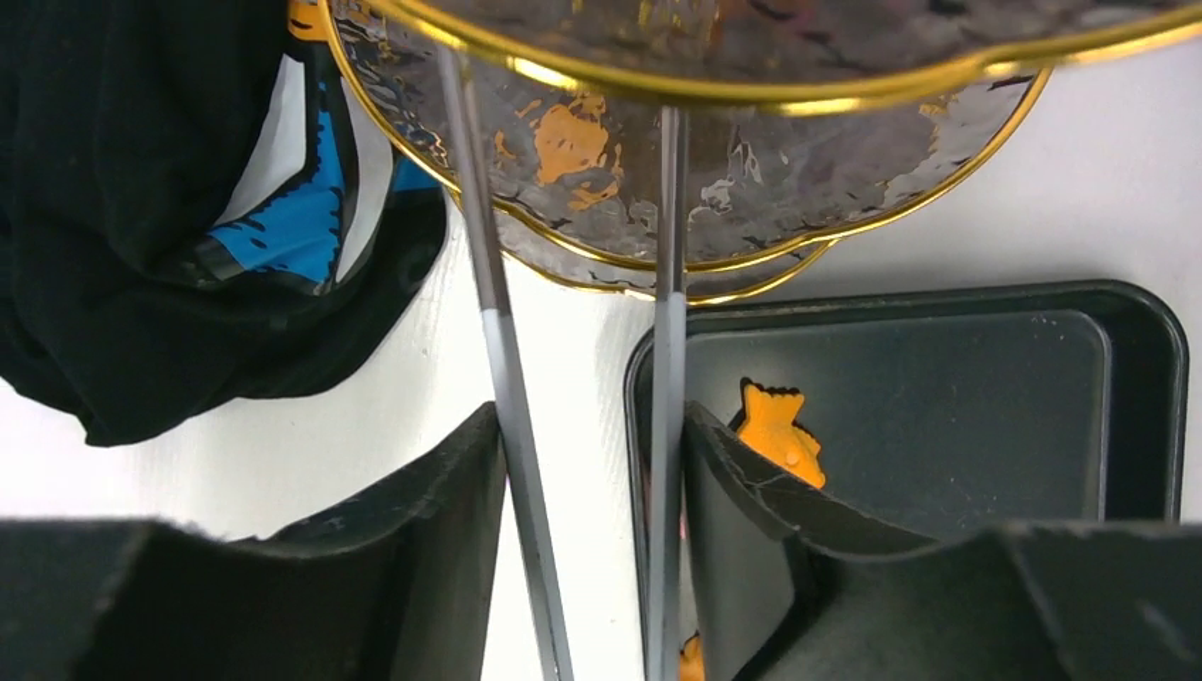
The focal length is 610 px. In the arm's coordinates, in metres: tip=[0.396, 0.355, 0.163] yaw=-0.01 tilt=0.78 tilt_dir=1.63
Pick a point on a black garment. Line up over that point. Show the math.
Black garment: pixel (135, 77)
Where the gripper would land: (616, 343)
Error right in the picture ≈ -0.160 m
Error up in the picture ≈ 0.099 m
Picture right, in the arm's axes = (cos(yaw), sin(yaw)) = (cos(-0.01), sin(-0.01)) = (1.000, -0.010)
Picture up, in the arm's axes = (-sin(yaw), cos(yaw)) = (0.010, 1.000)
Move = error right · picture right + error up · picture up = -0.160 · (1.000, -0.010) + 0.099 · (0.010, 1.000) = (-0.159, 0.101) m
New position = tip + move = (0.396, 0.355) + (-0.159, 0.101) = (0.237, 0.456) m
Length of the move = √((-0.159)² + 0.101²) = 0.188 m
Lined up to begin with (within 0.02 m)? 0.188 ≥ 0.02, so no
